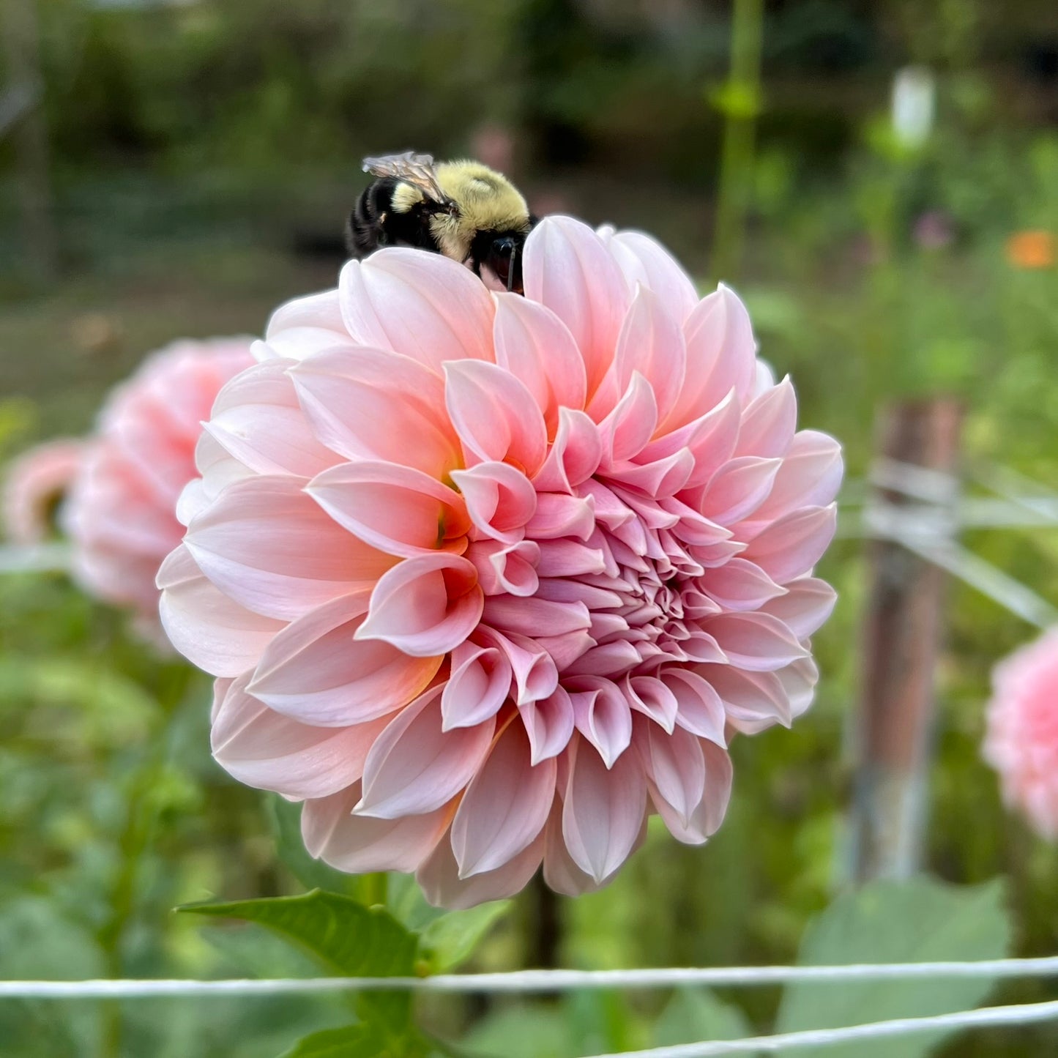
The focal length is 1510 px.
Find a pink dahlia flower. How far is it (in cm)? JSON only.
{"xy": [503, 562], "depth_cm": 18.4}
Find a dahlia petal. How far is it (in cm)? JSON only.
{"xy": [277, 548], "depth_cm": 18.0}
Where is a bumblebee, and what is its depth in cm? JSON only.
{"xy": [444, 213], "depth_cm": 21.7}
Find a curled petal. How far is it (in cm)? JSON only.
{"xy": [420, 761], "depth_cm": 17.9}
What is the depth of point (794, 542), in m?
0.20
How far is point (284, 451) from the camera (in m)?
0.18
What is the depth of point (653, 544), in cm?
18.9
